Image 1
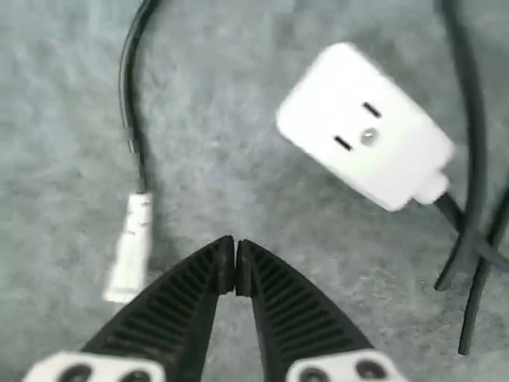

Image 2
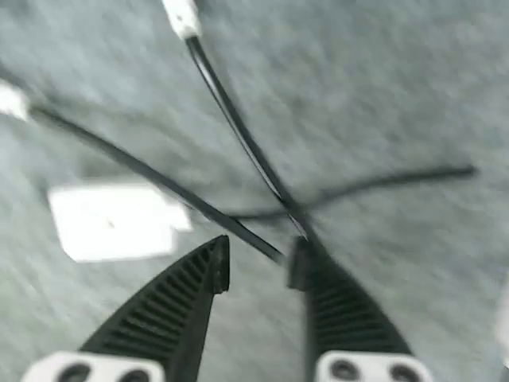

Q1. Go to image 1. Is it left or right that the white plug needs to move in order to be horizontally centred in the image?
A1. Left.

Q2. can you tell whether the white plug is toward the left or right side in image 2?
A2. Left.

